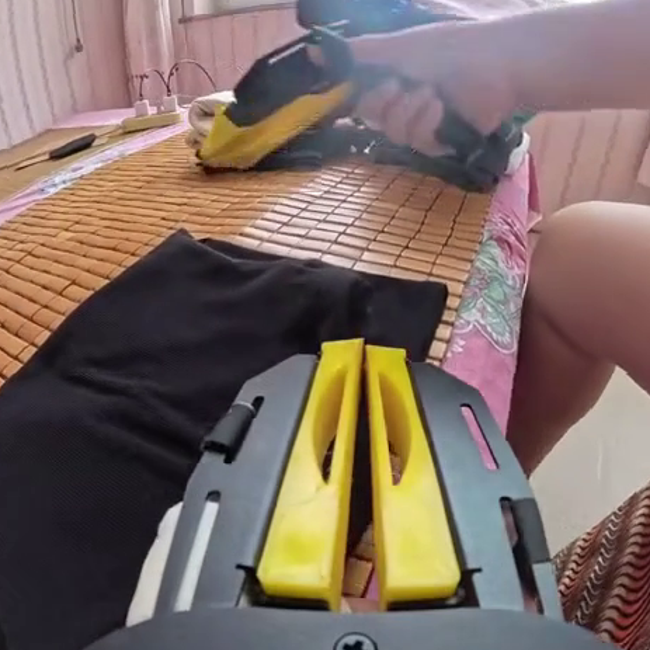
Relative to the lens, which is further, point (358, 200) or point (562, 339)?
point (358, 200)

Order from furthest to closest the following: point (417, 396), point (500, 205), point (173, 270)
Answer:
point (500, 205) → point (173, 270) → point (417, 396)

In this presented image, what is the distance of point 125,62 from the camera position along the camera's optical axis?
65.46 inches

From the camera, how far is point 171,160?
2.499 feet

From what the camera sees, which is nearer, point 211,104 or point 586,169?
point 211,104

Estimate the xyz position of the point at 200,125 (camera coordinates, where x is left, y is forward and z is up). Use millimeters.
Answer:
(231, 647, 356)

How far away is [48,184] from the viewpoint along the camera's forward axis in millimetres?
761

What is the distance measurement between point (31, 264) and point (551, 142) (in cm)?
160.9

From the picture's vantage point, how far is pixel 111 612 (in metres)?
0.157

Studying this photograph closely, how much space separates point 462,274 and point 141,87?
203.1 centimetres

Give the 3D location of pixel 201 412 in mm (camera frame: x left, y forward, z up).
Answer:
(84, 255, -57)

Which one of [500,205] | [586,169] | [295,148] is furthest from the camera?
[586,169]

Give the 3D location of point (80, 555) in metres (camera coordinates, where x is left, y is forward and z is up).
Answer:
(0.143, 0.179, -0.127)

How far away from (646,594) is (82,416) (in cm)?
49.1

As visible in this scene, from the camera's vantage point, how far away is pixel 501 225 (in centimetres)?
49.0

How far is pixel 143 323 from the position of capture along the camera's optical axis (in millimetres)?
320

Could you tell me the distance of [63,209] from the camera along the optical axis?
2.036 feet

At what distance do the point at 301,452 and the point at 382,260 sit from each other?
35.4cm

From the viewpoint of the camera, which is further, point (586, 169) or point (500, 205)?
point (586, 169)

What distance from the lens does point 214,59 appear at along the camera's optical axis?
5.363ft

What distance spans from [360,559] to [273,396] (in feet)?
0.455

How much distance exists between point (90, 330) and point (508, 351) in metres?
0.381

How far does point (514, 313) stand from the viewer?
390 mm
